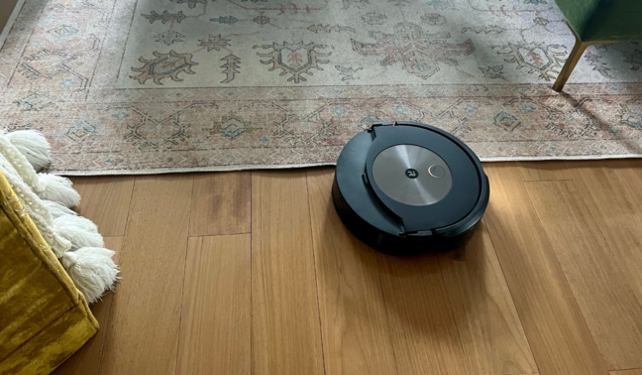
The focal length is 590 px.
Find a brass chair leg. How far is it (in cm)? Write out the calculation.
Position in the image: (570, 63)
Edges: (556, 90), (583, 42)
Size in pixels = sqrt((583 - 556)^2 + (90 - 42)^2) = 55 px
Actual size ≈ 15.0 cm
Depth = focal length * actual size / size in pixels = 590 * 15.0 / 55 = 160.9 cm
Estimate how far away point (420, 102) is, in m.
1.590
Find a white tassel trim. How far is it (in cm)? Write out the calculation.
Position in the image: (91, 271)
Edges: (68, 251), (112, 289)
Size in pixels = sqrt((112 - 68)^2 + (289 - 251)^2) = 58 px
Actual size ≈ 11.3 cm
Depth = focal length * actual size / size in pixels = 590 * 11.3 / 58 = 114.9 cm
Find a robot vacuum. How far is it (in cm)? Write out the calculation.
Position in the image: (409, 187)
Edges: (336, 174), (486, 203)
Size in pixels = sqrt((486 - 336)^2 + (203 - 174)^2) = 153 px
Actual size ≈ 33.2 cm
Depth = focal length * actual size / size in pixels = 590 * 33.2 / 153 = 128.0 cm
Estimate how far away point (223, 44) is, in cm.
171.2
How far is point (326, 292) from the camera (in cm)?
122.4
